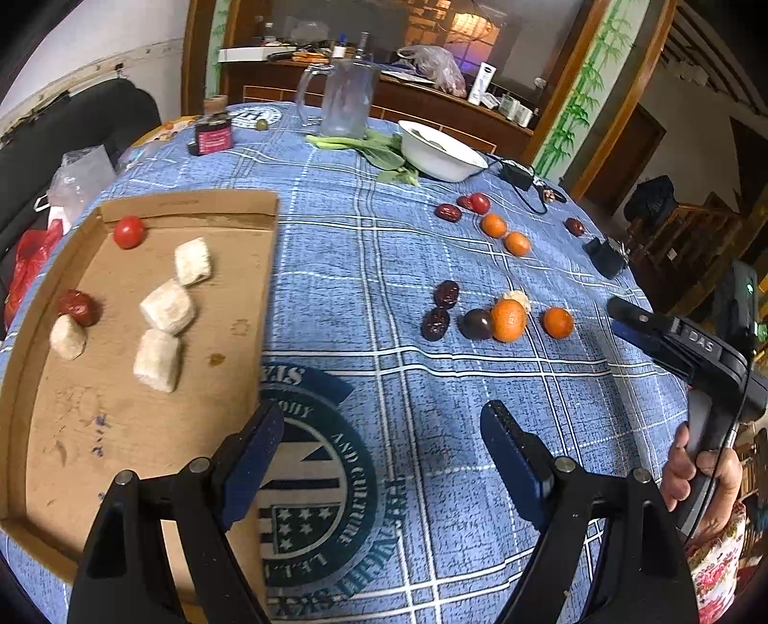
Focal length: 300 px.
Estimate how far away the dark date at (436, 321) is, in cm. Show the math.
Actual size ≈ 2.7 cm
Endpoints: (427, 340), (443, 308)
Size in the image = sqrt((443 - 427)^2 + (340 - 308)^2) = 36 px
Distance from the camera = focal length * actual size / size in the image = 300 * 2.7 / 36 = 22.5 cm
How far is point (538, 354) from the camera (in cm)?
24.7
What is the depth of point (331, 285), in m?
0.232
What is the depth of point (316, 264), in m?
0.237
